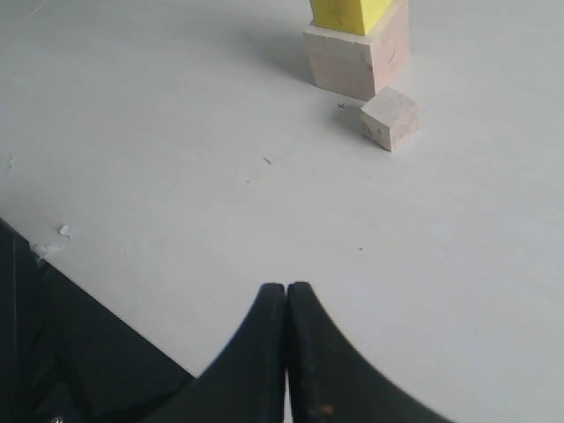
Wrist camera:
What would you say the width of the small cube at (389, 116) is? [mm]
About 54 millimeters.
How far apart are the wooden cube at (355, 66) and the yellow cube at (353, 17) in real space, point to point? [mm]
About 53 millimeters.
